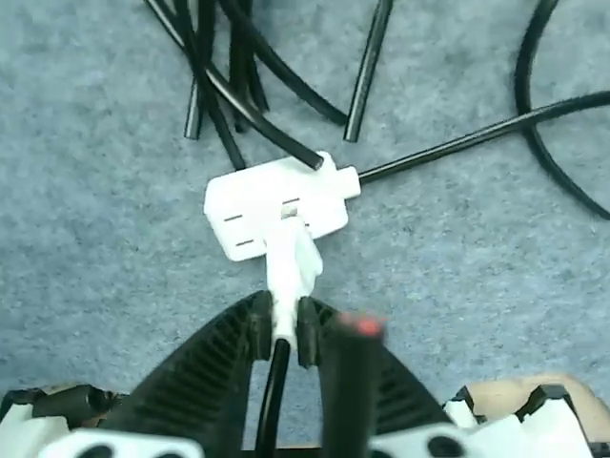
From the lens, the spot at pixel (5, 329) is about 20 centimeters away.
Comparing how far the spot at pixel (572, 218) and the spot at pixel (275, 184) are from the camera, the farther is the spot at pixel (572, 218).
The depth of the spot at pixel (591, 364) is 22 centimeters.
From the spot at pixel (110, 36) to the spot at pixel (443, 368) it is 21 centimeters.
